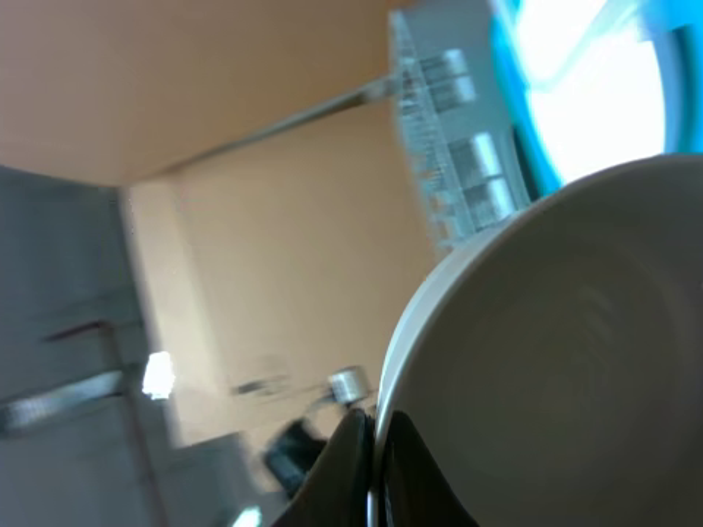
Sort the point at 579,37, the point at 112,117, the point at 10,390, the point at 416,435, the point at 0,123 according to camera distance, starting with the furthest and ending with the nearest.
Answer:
1. the point at 10,390
2. the point at 112,117
3. the point at 0,123
4. the point at 579,37
5. the point at 416,435

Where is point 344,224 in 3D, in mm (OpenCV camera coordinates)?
(-14, -94, 1157)

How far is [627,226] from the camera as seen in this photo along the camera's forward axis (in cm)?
10.8

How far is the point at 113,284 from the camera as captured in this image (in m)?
2.869

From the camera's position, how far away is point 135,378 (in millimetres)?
2842

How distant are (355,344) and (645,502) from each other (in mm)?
1043

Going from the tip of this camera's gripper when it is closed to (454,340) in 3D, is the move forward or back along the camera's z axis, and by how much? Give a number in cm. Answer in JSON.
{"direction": "forward", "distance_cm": 2.2}

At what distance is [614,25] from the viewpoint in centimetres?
26.9

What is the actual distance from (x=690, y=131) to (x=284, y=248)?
0.983 metres

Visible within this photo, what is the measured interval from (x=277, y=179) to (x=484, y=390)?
1091mm

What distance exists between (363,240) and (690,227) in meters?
1.055

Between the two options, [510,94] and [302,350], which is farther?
[302,350]

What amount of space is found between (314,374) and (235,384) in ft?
0.641

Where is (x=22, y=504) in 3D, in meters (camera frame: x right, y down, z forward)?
(-1.550, 1.139, 2.311)

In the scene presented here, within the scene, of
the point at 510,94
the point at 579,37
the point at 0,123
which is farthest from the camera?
the point at 0,123

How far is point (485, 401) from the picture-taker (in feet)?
0.407

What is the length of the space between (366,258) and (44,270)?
2206 mm

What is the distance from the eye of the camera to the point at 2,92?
24.77 inches

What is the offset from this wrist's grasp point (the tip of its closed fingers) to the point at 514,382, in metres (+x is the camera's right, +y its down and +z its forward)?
(0.039, -0.003, 0.030)

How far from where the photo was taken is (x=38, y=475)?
2389 millimetres

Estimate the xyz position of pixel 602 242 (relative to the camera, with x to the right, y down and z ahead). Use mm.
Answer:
(61, -5, 112)

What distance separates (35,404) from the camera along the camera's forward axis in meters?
2.423

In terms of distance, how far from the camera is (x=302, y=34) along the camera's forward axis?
2.315 feet

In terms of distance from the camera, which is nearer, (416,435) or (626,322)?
(416,435)

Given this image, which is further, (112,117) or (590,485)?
(112,117)

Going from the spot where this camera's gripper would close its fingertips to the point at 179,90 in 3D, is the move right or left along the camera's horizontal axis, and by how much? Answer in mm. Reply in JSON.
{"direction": "left", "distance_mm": 270}

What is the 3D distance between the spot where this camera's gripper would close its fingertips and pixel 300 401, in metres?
1.126
